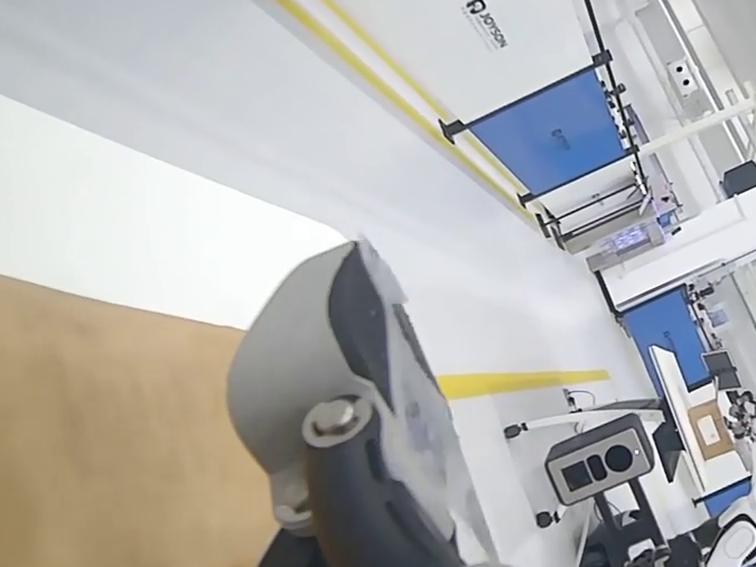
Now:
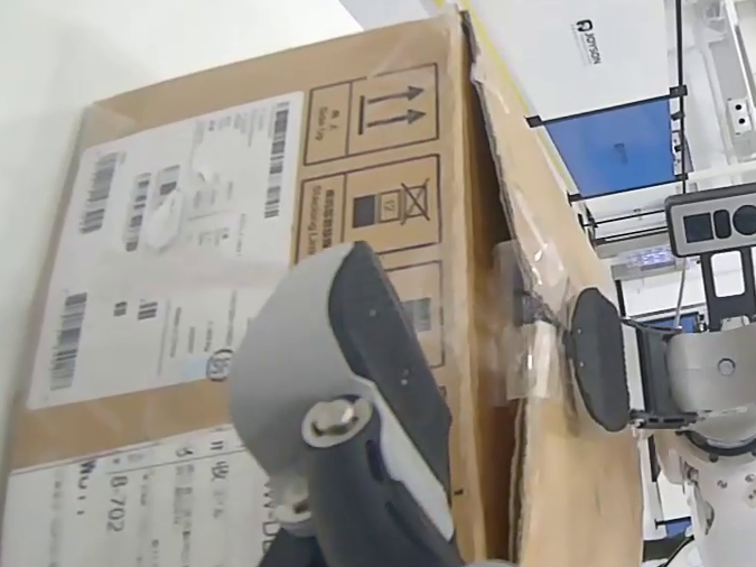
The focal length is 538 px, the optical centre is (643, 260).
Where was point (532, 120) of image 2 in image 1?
[453, 126]
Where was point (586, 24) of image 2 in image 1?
[477, 3]
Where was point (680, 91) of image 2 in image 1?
[604, 58]
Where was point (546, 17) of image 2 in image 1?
[430, 5]
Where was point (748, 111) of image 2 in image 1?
[690, 71]
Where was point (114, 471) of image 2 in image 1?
out of view
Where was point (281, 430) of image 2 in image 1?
on the gripper
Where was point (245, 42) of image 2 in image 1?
out of view
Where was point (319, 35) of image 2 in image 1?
out of view
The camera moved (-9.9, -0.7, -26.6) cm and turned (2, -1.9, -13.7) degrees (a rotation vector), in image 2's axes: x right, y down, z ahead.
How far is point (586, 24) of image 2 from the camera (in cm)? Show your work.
Match in image 1: (477, 3)
Lens distortion: small
With the camera's turn undone = (477, 3) rotated by (-2, 1.9, 13.7) degrees = (560, -2)
Shift in x = 560 - 586 = -26 px
Pixels from centre = 560 - 643 = -83 px
Depth = (focal length * move right - pixels from centre * move ahead) / shift = (538 * (-9.9) - (-83) * (-26.6)) / (-26) = (-5326.2 - 2207.8) / (-26) = -7534 / (-26) = 289.8 cm
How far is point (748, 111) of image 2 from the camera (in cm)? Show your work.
Match in image 1: (690, 71)
Lens distortion: small
With the camera's turn undone = (690, 71) rotated by (-2, 1.9, 13.7) degrees = (748, 109)
Shift in y = 109 - 111 = -2 px, too small to triangulate
Depth by eye ~ 798.2 cm
